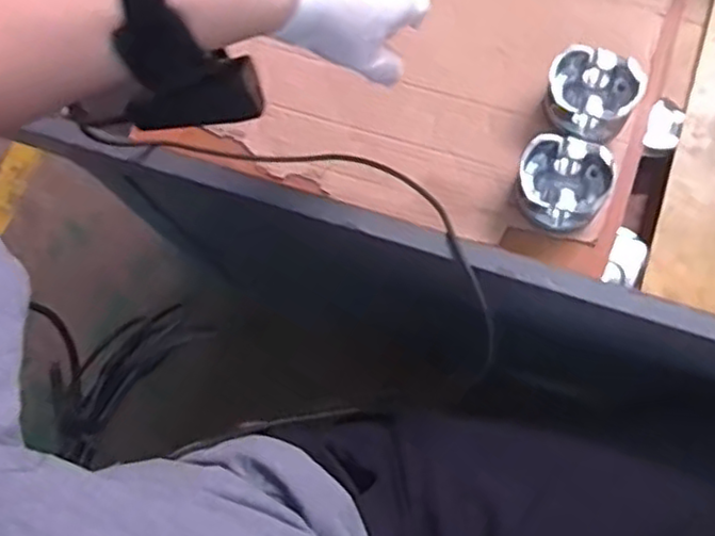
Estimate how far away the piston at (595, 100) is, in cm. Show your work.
Edges: (549, 68), (642, 98)
Real size ≈ 9.6 cm
Size in the image = √((642 - 549)² + (98 - 68)²) = 98 px
Focal length ≈ 700 px
Depth = focal length · real size / size in the image = 700 · 9.6 / 98 = 68.6 cm
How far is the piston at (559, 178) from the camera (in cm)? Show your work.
Edges: (565, 136), (565, 235)
Real size ≈ 9.3 cm
Size in the image = 235 - 136 = 99 px
Depth = focal length · real size / size in the image = 700 · 9.3 / 99 = 65.8 cm
